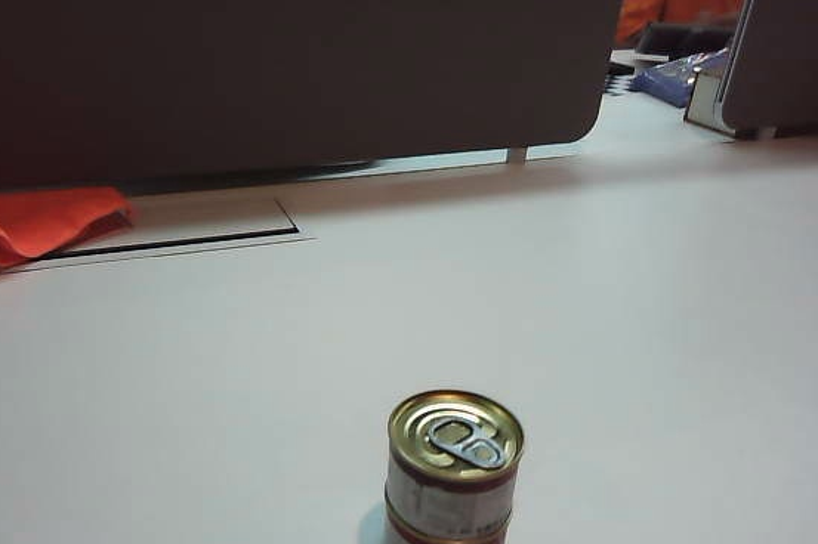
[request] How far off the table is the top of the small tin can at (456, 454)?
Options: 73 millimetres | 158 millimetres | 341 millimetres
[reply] 73 millimetres
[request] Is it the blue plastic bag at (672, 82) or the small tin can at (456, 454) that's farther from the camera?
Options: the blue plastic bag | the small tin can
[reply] the blue plastic bag
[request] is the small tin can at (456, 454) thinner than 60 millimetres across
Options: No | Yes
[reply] Yes
